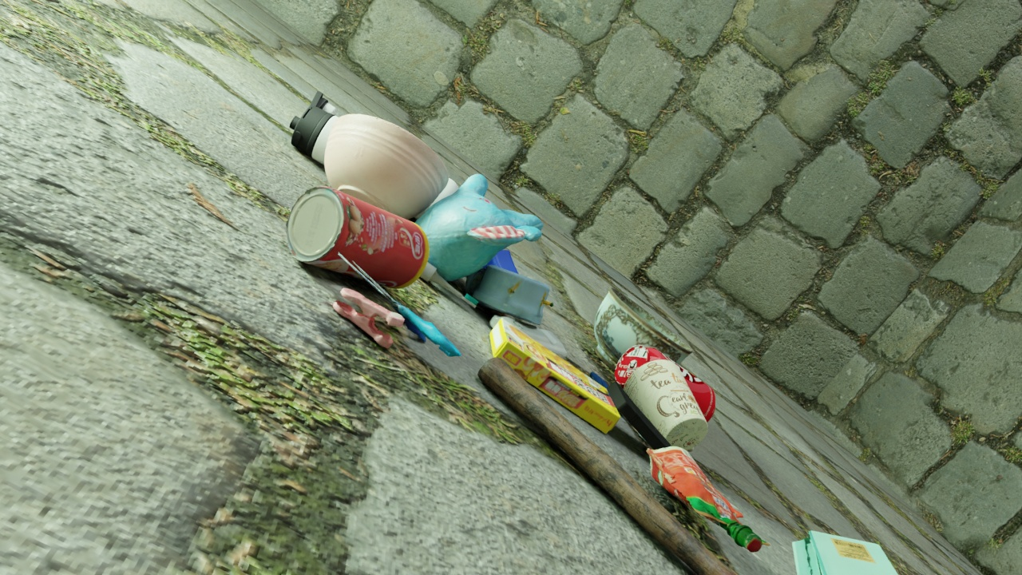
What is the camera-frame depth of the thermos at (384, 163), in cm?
98.1
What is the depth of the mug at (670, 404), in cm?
93.8
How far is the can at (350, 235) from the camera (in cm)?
65.0
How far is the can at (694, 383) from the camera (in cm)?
103.2
